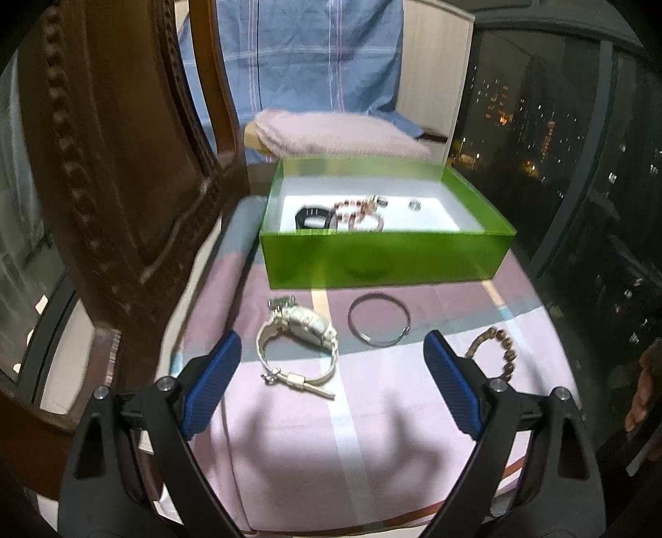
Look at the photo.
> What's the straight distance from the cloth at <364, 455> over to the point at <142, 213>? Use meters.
Roughly 0.227 m.
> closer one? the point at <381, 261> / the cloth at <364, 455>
the cloth at <364, 455>
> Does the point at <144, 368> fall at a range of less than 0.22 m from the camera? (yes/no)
Yes.
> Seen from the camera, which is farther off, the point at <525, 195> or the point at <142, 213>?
The point at <525, 195>, it's more distant.
